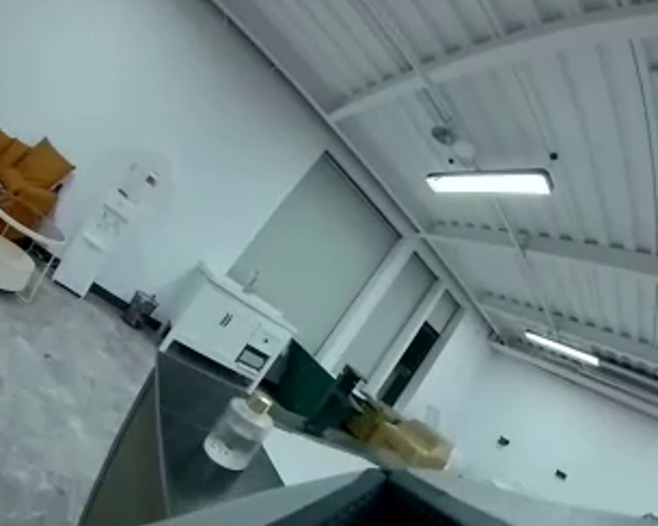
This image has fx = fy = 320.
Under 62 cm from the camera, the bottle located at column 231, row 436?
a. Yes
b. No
a
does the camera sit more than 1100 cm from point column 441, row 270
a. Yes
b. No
b
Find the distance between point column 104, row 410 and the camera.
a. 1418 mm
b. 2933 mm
a
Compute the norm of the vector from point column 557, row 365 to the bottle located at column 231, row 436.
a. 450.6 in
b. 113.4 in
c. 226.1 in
c
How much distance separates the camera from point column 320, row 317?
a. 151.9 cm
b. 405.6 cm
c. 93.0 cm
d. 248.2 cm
b
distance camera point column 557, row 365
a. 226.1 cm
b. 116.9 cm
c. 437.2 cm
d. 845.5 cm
c
